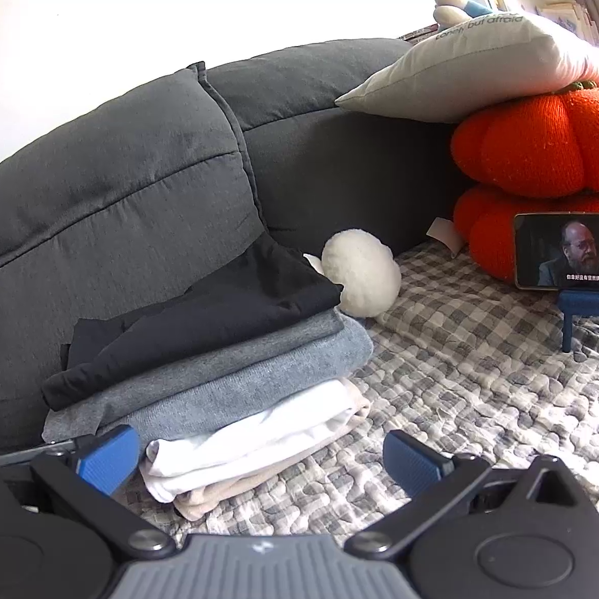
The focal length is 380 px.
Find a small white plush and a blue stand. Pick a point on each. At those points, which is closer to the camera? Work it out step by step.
Small white plush: pixel (358, 261), depth: about 42.6 cm
Blue stand: pixel (574, 303), depth: about 26.2 cm
Compare the depths: 26.2 < 42.6
Closer: blue stand
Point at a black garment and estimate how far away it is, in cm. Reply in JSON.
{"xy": [270, 289], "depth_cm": 33.1}
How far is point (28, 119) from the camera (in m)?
0.593
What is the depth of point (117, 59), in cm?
59.9
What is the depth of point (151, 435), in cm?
28.0
